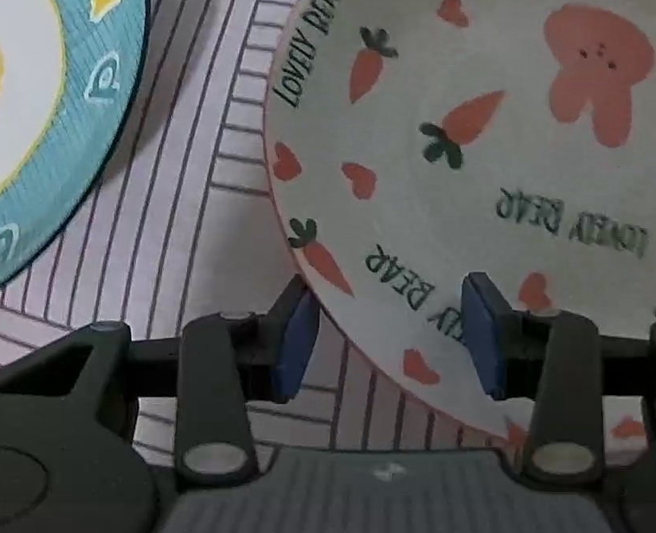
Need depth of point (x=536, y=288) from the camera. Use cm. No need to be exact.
17 cm.

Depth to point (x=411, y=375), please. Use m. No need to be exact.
0.14 m.

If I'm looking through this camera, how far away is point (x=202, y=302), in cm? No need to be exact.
20 cm.

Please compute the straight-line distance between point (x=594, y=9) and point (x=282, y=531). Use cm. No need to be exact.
20 cm.

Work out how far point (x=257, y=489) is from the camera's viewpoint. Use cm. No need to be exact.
6 cm.

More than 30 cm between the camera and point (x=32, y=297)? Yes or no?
No.

